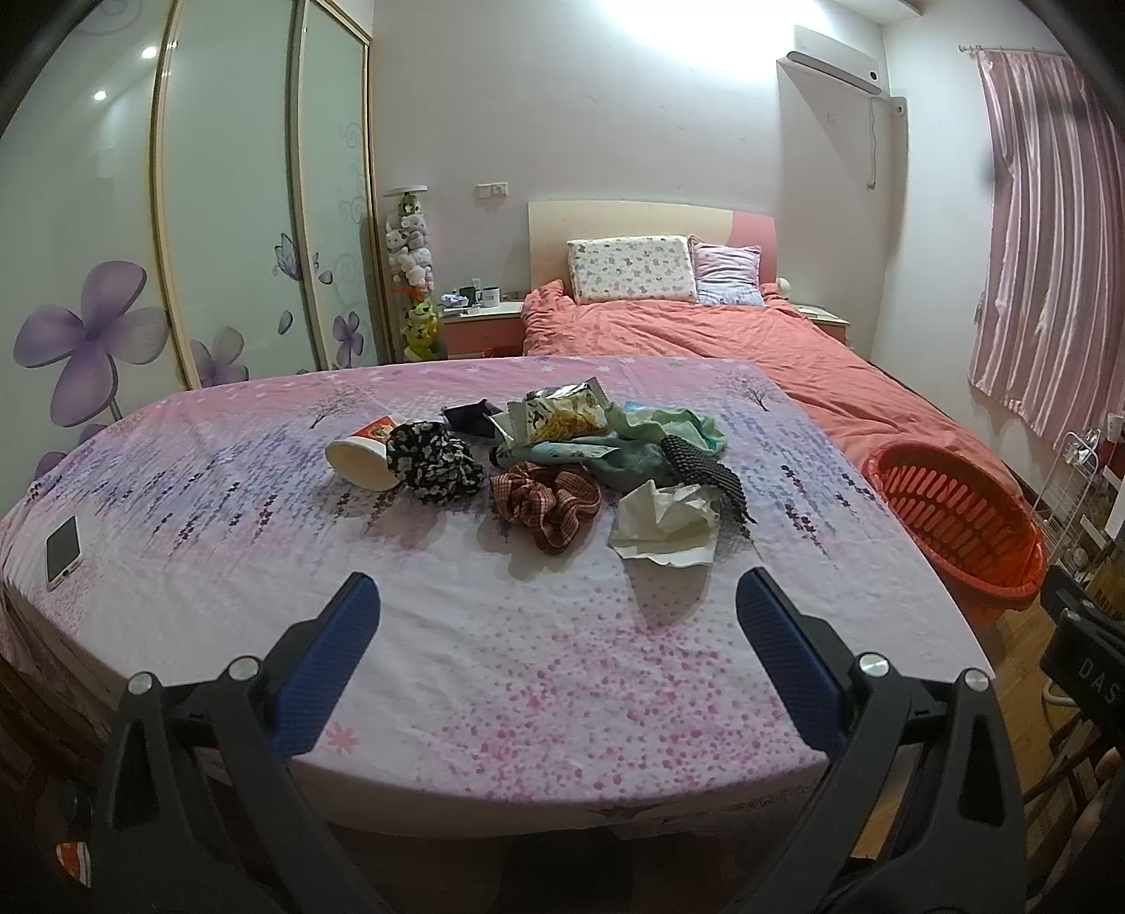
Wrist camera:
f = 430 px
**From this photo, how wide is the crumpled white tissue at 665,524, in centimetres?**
7.7 cm

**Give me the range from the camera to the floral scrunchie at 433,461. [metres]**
0.330 m

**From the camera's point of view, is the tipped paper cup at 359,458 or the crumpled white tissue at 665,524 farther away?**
The tipped paper cup

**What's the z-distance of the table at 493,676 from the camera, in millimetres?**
221 mm

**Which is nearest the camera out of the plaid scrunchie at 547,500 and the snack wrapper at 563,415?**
The plaid scrunchie

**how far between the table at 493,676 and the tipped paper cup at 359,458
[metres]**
0.233 m

